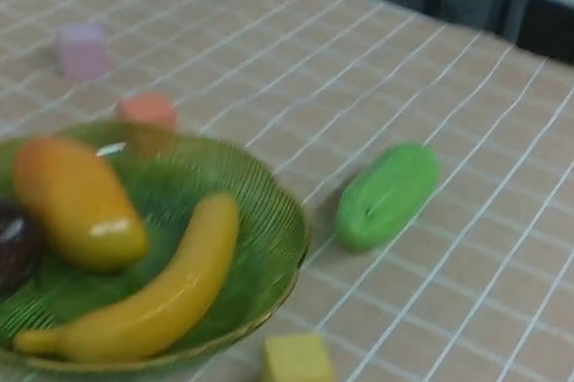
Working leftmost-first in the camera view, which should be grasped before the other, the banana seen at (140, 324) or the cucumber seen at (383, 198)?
The banana.
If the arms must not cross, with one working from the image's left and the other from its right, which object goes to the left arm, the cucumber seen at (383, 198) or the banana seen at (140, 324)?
The banana.
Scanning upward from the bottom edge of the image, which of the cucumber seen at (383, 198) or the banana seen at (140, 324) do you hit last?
The cucumber.
